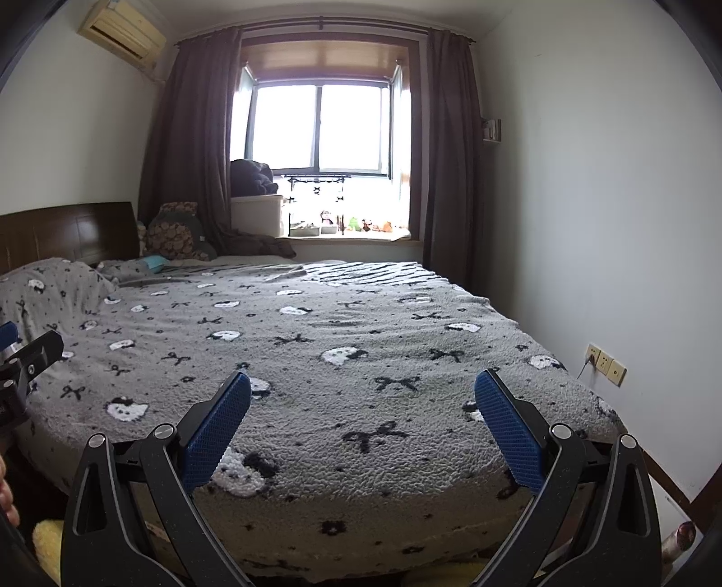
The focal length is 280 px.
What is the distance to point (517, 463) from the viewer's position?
70 millimetres

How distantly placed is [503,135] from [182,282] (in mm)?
2175

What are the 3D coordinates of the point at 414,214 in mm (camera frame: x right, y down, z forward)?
(395, -603, 1960)

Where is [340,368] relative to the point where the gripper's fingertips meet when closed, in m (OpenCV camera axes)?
(-0.038, 0.101, 0.396)

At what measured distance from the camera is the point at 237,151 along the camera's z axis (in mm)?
2182

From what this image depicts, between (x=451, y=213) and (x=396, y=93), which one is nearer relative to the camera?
(x=451, y=213)

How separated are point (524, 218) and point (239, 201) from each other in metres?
1.92

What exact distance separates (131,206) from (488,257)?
8.713 feet

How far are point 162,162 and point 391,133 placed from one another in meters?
2.06

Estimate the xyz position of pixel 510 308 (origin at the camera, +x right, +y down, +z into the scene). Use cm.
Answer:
(100.7, 7.5, 167.9)

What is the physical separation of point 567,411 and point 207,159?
214.5cm

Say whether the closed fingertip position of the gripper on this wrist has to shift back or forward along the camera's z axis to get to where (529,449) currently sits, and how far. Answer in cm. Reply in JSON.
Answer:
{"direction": "back", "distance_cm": 6.5}

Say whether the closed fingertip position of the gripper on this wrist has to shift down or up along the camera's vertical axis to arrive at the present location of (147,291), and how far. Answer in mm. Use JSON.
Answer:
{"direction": "up", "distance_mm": 60}

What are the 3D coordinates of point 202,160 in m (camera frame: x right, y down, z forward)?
(-1.098, -0.946, 1.543)

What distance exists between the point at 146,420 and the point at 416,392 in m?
0.46

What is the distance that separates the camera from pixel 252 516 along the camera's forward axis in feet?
0.76

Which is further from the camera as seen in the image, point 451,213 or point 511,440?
point 451,213

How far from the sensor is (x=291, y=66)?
6.691 feet

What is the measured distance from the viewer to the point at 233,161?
1.73 meters

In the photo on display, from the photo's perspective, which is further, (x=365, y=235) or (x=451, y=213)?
(x=365, y=235)

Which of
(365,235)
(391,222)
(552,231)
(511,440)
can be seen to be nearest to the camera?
(511,440)

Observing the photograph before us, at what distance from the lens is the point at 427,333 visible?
0.67 metres

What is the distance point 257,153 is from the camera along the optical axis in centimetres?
231.5

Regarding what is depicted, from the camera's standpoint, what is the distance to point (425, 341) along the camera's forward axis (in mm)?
632

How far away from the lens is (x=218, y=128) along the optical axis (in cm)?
147.7

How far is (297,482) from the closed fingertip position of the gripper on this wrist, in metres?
0.24

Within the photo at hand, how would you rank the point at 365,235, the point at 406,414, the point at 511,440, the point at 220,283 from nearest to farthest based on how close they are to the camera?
1. the point at 511,440
2. the point at 406,414
3. the point at 220,283
4. the point at 365,235
